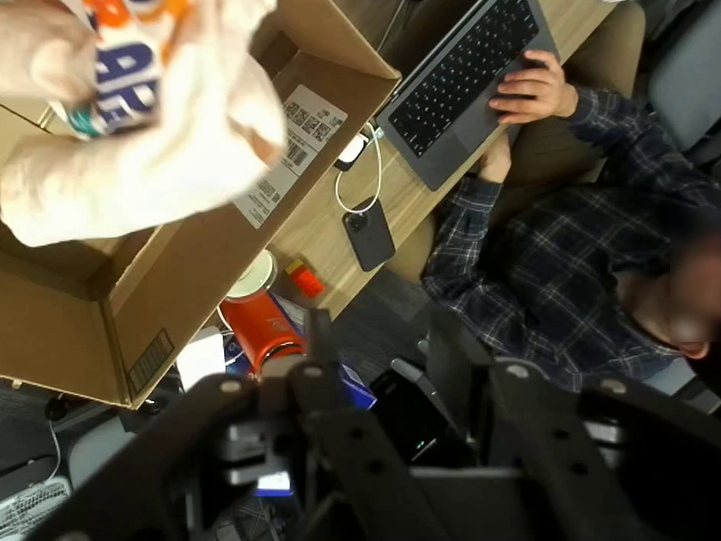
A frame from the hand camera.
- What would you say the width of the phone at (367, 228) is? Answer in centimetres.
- approximately 7.6 cm
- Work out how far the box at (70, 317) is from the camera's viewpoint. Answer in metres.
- approximately 0.682 m
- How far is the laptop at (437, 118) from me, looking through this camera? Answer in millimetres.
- approximately 930 mm
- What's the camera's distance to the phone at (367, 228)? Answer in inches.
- approximately 39.4 in
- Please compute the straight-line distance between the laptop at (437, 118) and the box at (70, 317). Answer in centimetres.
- approximately 65.4 cm
